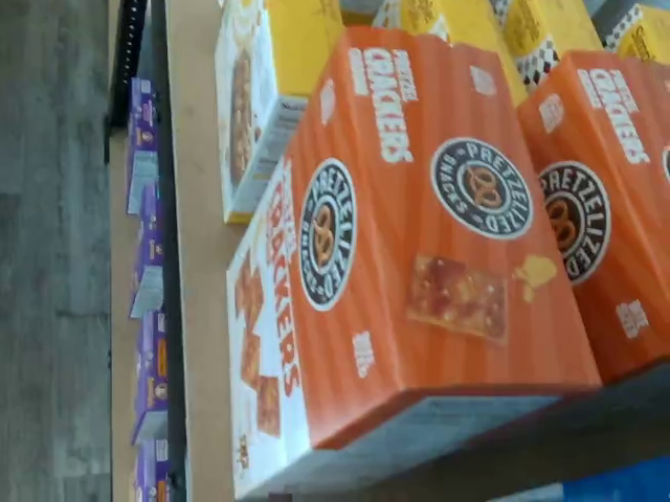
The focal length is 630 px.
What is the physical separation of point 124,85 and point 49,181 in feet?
0.778

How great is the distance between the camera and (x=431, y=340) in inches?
7.12

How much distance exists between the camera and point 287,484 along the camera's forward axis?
30.7cm

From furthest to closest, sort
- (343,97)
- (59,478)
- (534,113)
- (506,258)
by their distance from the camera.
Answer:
(59,478), (534,113), (343,97), (506,258)

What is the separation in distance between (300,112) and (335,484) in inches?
7.55

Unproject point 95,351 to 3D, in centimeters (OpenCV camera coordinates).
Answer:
(-40.8, 14.7, 104.4)

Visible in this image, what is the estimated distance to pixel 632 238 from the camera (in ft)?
0.805

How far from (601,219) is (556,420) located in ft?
0.411

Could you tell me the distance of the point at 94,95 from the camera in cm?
127.2

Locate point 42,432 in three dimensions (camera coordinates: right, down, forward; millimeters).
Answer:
(-456, 257, 962)

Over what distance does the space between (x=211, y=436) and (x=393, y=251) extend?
209 mm

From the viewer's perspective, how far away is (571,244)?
0.274 m

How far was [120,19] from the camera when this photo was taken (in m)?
0.974

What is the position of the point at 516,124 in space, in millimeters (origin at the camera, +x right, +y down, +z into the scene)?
(66, -52, 241)

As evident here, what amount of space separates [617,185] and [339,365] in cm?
13.4

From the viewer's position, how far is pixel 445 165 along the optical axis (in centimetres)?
21.3

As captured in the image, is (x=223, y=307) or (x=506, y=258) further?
(x=223, y=307)

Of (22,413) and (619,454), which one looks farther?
(22,413)

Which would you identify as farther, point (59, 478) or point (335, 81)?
point (59, 478)

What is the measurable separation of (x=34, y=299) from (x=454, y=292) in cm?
101.5

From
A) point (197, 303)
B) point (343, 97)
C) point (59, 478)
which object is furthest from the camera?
point (59, 478)

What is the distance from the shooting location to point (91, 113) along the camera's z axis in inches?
49.25

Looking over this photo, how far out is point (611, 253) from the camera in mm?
254
